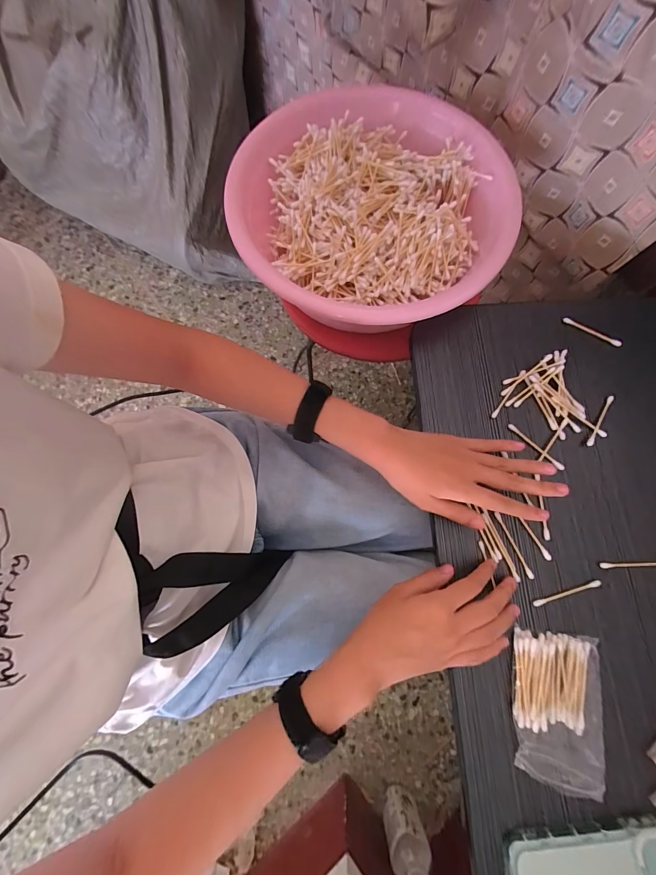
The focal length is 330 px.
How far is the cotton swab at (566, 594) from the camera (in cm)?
32.3
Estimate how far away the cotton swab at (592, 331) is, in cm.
38.9
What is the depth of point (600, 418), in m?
0.36
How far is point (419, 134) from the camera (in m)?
0.38
